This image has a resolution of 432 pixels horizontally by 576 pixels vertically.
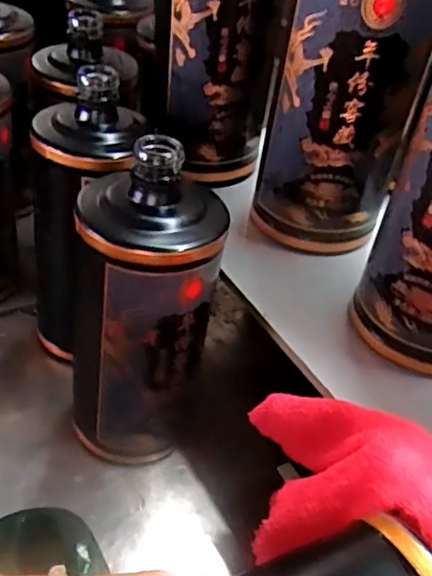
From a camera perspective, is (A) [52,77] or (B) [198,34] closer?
(B) [198,34]

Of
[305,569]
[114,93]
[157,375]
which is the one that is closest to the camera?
[305,569]

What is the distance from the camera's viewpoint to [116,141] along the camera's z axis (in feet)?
1.249

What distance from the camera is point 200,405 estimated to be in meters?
0.442

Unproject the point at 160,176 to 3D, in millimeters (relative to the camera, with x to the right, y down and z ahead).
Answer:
(-28, -53, 306)

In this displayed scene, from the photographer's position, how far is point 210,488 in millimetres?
389

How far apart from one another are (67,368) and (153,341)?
0.491 feet

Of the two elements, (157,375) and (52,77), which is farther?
(52,77)

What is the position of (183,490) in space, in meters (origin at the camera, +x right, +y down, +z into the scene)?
(-0.021, 0.129, 0.378)

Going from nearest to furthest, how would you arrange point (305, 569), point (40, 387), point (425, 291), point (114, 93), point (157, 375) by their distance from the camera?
1. point (305, 569)
2. point (425, 291)
3. point (157, 375)
4. point (114, 93)
5. point (40, 387)

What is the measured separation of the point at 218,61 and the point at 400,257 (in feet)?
0.575

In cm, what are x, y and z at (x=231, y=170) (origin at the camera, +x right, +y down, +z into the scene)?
(0.9, -8.1, 45.3)

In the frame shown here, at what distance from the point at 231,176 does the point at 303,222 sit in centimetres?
8.9

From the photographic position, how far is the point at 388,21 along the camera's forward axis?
320mm

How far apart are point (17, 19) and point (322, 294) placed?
0.343 metres

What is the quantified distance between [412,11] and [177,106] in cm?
15.3

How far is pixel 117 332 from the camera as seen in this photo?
32.6 centimetres

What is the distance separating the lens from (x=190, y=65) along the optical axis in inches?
15.94

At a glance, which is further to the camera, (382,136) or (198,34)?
(198,34)

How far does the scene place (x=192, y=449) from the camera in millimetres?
407

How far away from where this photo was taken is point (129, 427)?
1.205 ft

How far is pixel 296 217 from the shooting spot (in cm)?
38.8

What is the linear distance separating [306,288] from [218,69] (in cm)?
14.6
